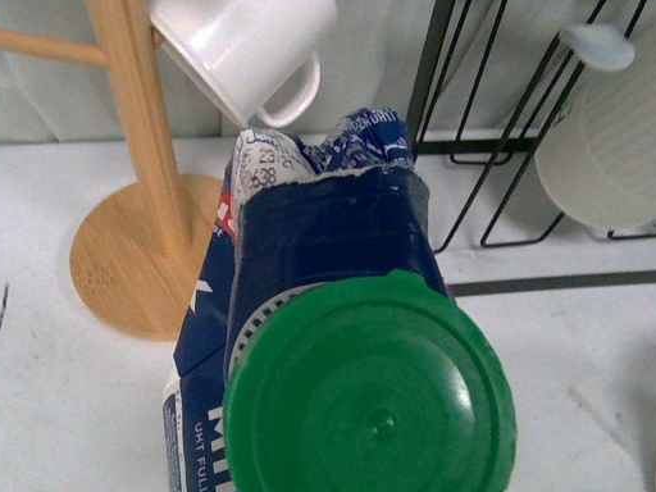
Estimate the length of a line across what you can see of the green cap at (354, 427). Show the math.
Physical size ≈ 3.3 cm
Edge pixels: (224, 427), (514, 427)
Size in the image = 514 - 224 = 290 px
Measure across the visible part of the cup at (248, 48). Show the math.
Physical size ≈ 6.7 cm
Edge pixels: (164, 48), (314, 48)
Size in the image = 314 - 164 = 150 px
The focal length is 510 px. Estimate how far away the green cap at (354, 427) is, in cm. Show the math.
Depth = focal length * physical size / size in the image = 510 * 3.3 / 290 = 5.8 cm
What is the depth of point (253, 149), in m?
0.08
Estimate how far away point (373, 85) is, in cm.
35.2
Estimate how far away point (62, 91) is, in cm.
33.0
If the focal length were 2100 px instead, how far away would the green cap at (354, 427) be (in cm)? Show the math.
Depth = focal length * physical size / size in the image = 2100 * 3.3 / 290 = 23.9 cm
